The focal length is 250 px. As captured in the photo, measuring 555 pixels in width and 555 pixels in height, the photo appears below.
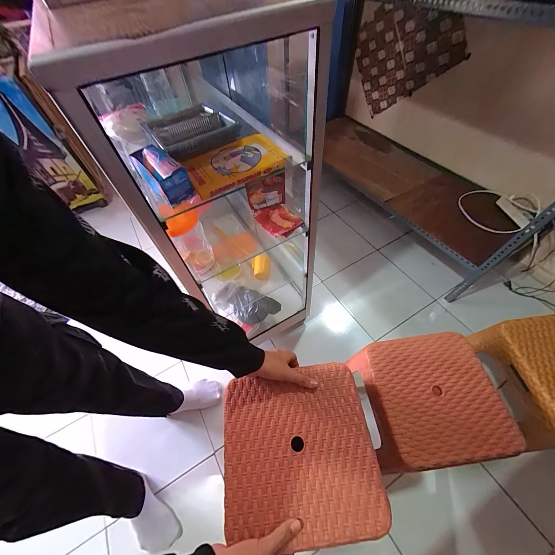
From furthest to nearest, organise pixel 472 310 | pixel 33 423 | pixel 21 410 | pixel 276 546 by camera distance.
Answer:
pixel 472 310, pixel 33 423, pixel 21 410, pixel 276 546

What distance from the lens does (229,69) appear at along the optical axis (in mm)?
783

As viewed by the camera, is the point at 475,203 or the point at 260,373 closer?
the point at 260,373

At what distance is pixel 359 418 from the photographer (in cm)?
48.2

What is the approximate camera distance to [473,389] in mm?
592

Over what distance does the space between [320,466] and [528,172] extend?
168.5cm

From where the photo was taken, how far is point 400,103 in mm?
1621

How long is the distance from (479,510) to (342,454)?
0.74 metres

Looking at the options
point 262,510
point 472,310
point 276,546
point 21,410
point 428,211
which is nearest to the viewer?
point 276,546

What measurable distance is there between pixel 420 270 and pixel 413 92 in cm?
111.5

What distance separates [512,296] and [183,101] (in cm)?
193.2

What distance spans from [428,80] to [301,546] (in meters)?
2.02

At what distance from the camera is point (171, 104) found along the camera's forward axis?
36.30 inches

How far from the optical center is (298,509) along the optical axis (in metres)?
0.41

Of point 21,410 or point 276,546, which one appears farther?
point 21,410

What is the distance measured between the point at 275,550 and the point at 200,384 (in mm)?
751

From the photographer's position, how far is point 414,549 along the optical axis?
2.582 ft

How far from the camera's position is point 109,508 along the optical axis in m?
0.63

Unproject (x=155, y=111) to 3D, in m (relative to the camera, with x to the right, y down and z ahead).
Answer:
(-0.450, -0.611, 0.907)

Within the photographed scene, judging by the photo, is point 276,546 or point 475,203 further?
point 475,203

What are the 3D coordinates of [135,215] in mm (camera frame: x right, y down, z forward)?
(-245, -107, 425)

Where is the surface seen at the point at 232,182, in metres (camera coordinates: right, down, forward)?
(-0.088, -0.186, 0.481)

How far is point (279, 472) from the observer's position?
1.453ft
